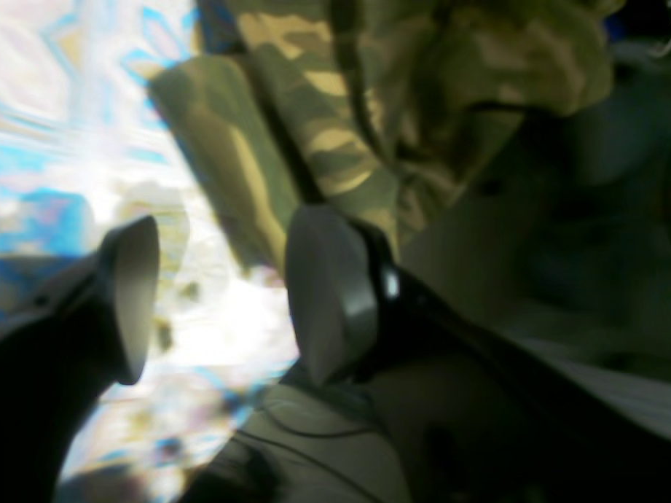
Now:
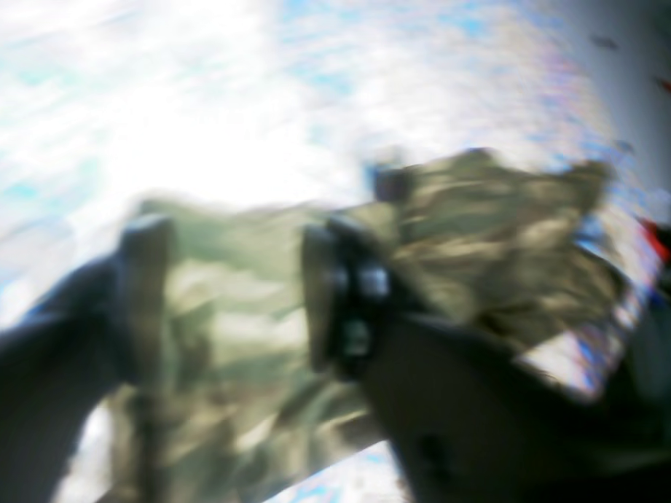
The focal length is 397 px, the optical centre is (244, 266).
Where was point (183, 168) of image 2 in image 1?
out of view
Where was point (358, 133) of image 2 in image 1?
out of view
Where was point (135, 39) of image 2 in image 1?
out of view
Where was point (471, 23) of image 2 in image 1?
out of view
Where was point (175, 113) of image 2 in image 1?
out of view
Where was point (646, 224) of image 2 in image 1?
out of view
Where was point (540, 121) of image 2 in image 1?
out of view
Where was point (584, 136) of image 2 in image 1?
out of view
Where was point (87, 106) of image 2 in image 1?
out of view
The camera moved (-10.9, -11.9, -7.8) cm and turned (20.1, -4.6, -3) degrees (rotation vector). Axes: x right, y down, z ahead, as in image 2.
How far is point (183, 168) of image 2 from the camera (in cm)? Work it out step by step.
In image 1: out of view, so can't triangulate
Depth ≈ 24.6 cm
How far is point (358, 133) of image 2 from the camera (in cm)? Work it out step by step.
In image 1: out of view, so can't triangulate
Depth ≈ 31.4 cm
